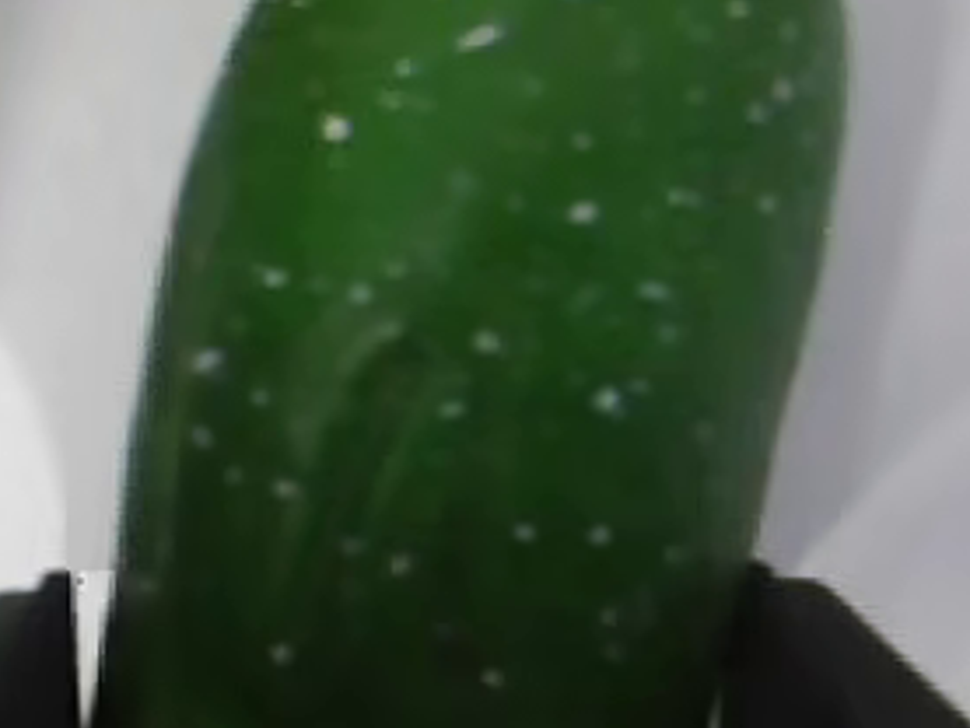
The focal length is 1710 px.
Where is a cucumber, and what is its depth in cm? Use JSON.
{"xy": [509, 208], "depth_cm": 9.8}
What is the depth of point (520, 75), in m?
0.10
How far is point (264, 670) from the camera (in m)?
0.10
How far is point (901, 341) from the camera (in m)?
0.14
